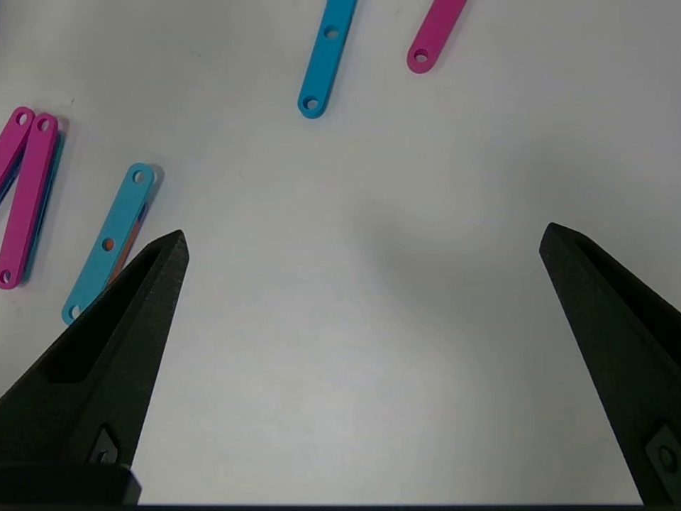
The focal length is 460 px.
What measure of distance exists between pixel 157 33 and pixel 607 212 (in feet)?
1.070

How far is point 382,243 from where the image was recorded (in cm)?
28.6

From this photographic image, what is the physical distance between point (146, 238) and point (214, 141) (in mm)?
81

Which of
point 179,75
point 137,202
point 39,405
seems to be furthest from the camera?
point 179,75

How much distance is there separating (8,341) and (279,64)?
0.274 metres

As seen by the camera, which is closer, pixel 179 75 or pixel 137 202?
pixel 137 202

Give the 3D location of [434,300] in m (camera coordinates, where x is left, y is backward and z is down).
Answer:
(-0.056, -0.276, 0.027)

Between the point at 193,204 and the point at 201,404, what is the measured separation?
0.132 meters

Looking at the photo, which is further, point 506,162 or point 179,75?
point 179,75

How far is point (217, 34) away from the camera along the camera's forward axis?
1.075 feet

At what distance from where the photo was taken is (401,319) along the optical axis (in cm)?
27.8

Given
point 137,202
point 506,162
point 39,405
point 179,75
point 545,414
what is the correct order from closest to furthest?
point 39,405 → point 545,414 → point 506,162 → point 137,202 → point 179,75

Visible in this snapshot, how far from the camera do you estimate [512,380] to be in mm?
262

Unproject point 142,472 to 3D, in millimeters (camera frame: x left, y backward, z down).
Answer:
(127, -290, 139)

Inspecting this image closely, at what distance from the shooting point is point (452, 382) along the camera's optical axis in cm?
26.7

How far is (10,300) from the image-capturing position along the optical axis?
32.5 cm

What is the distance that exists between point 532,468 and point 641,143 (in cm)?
19.6

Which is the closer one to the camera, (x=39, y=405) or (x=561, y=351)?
(x=39, y=405)

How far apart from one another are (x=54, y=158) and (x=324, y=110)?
203 mm

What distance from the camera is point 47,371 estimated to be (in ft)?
0.258

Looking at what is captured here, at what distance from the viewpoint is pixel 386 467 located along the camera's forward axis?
26.6 centimetres

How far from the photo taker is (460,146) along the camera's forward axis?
11.33 inches

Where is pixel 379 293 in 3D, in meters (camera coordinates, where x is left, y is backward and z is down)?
(-0.023, -0.282, 0.023)
